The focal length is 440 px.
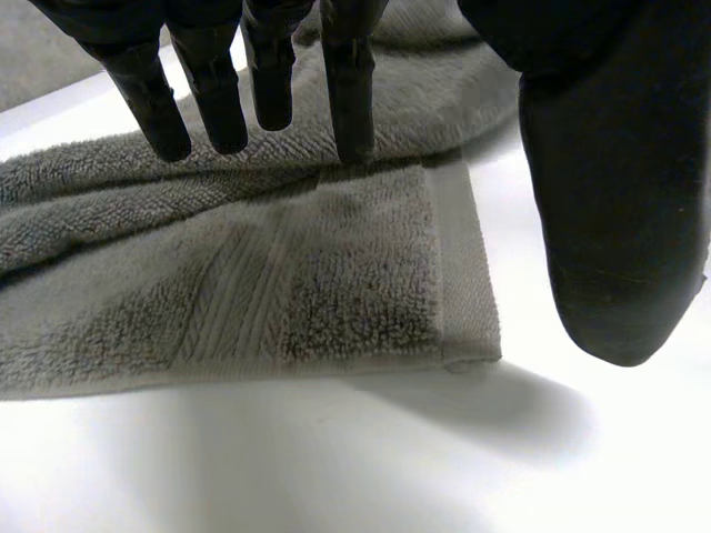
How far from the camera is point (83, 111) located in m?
0.504

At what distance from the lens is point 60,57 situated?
599mm

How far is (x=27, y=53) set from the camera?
1.869 ft

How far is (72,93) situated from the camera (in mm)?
569
